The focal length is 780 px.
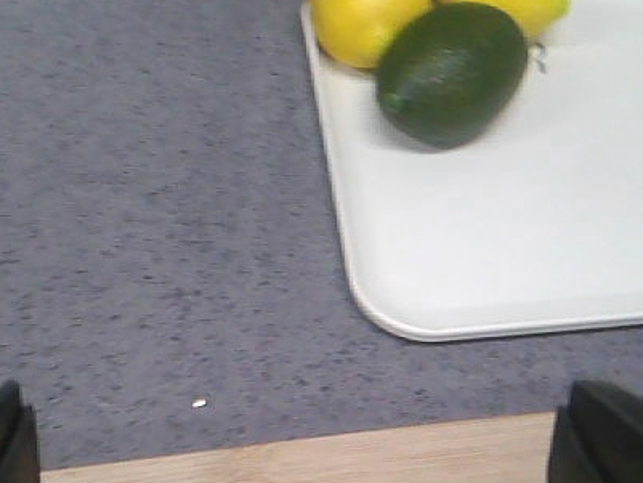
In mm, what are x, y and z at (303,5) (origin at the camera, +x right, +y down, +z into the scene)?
(-11, -149, 500)

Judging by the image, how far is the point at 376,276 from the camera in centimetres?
35.4

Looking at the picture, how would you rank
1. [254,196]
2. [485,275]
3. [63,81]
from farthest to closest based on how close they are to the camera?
[63,81], [254,196], [485,275]

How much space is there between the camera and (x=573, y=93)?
452 mm

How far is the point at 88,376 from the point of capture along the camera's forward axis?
0.315 metres

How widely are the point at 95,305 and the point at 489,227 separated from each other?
18.7 centimetres

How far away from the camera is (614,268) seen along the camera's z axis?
36.7 cm

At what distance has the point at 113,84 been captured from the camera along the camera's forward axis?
439 mm

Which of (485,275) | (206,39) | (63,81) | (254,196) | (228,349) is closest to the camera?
(228,349)

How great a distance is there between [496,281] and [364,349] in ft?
0.233

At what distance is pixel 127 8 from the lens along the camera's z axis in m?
0.487

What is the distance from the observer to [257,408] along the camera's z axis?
31.0 cm

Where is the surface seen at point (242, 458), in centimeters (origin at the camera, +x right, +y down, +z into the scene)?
(-2.8, 7.8, 28.0)

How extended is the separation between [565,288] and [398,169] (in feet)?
0.333

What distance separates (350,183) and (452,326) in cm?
10.0

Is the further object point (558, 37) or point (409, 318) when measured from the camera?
point (558, 37)

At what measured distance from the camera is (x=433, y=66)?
1.231ft

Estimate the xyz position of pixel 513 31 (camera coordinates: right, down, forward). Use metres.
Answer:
(0.094, -0.102, 0.390)

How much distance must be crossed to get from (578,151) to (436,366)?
159 mm

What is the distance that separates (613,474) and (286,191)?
30.9 cm

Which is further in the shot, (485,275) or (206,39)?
(206,39)

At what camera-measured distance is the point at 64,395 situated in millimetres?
309

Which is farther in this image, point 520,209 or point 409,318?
point 520,209
